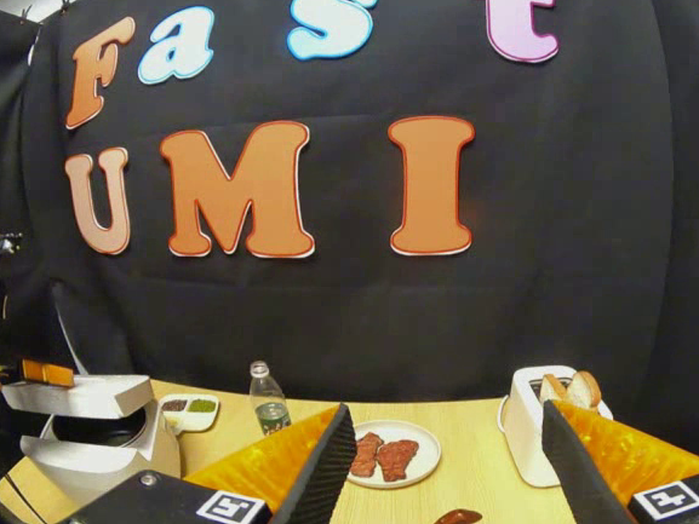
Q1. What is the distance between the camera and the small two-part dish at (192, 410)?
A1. 80.2 centimeters

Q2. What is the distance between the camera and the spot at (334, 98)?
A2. 70.5 centimeters

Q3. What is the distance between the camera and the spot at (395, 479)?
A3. 54.0 centimeters

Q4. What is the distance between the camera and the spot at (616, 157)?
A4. 63.4 centimeters

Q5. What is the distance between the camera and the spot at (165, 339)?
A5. 94.2 centimeters

